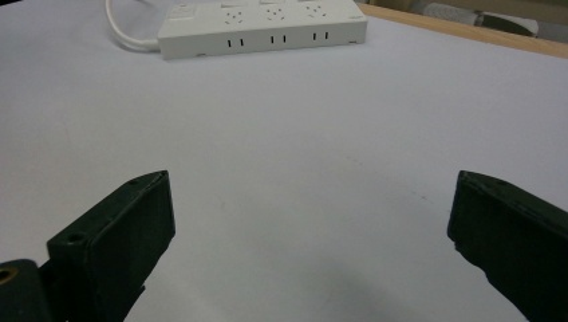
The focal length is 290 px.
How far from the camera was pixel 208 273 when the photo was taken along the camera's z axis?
14.4cm

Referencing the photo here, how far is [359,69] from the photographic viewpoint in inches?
10.80

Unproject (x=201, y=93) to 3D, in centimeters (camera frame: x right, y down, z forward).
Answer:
(-7.2, -5.9, 25.6)

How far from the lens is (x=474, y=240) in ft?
0.271

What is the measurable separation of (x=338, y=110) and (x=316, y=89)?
0.113ft

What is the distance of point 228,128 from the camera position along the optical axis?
221mm

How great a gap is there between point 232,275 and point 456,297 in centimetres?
10.5

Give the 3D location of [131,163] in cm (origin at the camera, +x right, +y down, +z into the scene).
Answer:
(-10.4, 0.2, 19.9)

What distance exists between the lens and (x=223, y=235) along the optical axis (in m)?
0.159

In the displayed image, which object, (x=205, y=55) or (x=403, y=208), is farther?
(x=205, y=55)

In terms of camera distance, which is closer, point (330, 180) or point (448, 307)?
point (448, 307)

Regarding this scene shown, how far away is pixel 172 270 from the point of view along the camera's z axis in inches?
5.75

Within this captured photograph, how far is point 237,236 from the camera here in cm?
15.8

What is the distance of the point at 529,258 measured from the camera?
68 mm

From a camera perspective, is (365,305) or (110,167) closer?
(365,305)

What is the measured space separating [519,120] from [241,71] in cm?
23.2

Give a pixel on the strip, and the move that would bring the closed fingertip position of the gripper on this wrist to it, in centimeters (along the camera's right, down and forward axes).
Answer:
(264, 27), offset (-2.8, -13.9, 17.7)

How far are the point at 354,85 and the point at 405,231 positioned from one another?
0.144 m
